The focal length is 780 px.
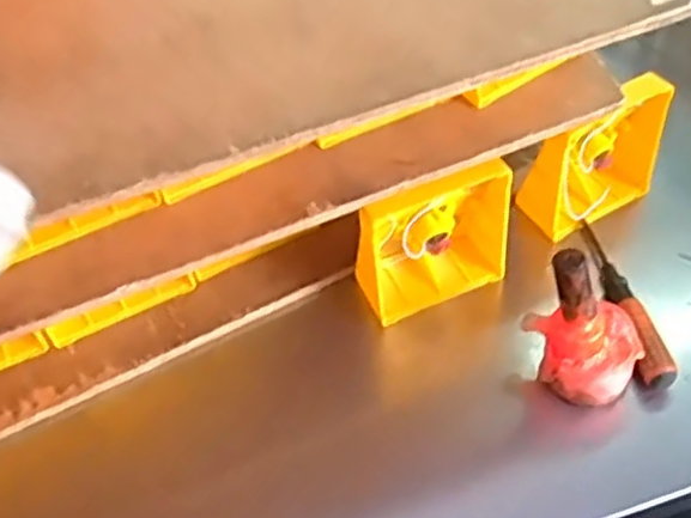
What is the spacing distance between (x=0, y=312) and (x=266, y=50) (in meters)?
0.164

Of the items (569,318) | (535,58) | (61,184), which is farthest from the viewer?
(569,318)

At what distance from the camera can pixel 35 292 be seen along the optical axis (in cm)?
36.4

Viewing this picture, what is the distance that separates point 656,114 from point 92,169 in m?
0.341

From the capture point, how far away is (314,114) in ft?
0.935

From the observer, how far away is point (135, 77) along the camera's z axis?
0.307 meters

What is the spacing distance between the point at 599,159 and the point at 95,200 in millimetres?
318

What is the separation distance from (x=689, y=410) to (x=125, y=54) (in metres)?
0.329

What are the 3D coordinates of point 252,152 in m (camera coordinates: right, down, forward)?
(-0.032, -0.037, 0.276)

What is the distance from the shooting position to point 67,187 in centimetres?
26.8

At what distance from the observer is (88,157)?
27.8cm

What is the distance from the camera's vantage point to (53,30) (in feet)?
1.083

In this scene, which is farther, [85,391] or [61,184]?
[85,391]

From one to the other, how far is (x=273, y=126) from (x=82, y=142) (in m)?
0.066

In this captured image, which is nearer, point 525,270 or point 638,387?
point 638,387

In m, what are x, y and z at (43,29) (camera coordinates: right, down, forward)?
(-0.122, -0.094, 0.332)

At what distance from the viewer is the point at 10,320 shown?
13.99 inches

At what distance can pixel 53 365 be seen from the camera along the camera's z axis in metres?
0.451

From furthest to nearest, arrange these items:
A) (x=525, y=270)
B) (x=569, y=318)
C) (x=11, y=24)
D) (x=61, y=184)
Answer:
1. (x=525, y=270)
2. (x=569, y=318)
3. (x=11, y=24)
4. (x=61, y=184)

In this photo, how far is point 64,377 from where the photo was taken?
0.445 metres

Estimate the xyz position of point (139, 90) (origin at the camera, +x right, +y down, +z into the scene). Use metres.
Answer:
(-0.076, -0.064, 0.302)
